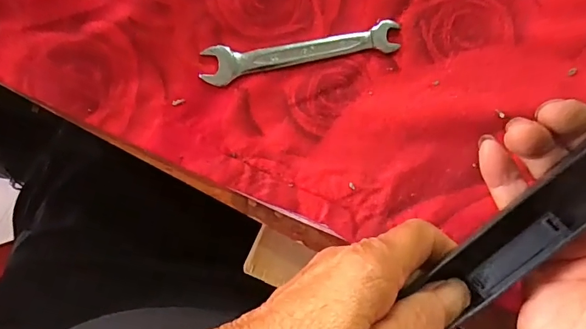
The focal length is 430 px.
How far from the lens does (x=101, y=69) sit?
0.785 ft

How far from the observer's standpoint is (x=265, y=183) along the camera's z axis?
0.810 ft

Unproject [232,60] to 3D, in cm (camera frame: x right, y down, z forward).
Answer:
(-3.4, -5.9, 24.4)

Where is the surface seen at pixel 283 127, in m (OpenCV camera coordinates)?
(-0.006, -0.022, 0.251)

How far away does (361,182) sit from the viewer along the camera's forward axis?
0.255m

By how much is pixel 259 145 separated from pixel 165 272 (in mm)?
243

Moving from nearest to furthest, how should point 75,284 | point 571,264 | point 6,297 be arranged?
point 571,264
point 6,297
point 75,284

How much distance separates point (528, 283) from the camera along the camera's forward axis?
19.3 cm

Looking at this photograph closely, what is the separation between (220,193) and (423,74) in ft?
0.463

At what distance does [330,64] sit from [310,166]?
6.2 cm

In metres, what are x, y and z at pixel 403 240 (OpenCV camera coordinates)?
(0.049, 0.034, 0.190)

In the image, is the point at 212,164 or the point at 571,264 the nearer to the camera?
the point at 571,264

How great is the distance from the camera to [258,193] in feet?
0.813

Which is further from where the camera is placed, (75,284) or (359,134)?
(75,284)

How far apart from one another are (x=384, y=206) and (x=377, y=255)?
80mm

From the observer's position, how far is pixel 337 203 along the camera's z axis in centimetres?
25.0

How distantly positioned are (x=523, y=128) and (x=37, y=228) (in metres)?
0.325

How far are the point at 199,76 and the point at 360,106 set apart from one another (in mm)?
95

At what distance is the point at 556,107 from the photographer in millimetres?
181

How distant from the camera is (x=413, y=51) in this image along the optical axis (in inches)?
10.26

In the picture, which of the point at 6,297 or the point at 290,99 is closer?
the point at 290,99

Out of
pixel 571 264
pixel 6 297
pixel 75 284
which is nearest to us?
pixel 571 264

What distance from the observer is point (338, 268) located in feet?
0.579
